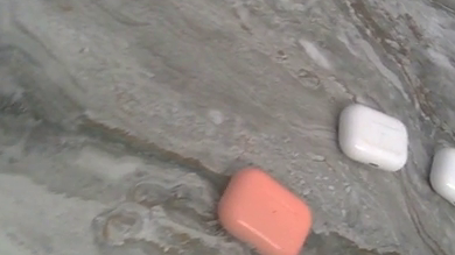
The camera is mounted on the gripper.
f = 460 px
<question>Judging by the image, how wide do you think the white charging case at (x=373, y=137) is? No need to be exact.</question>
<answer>4 cm</answer>
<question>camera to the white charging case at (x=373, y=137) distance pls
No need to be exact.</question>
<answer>34 cm</answer>
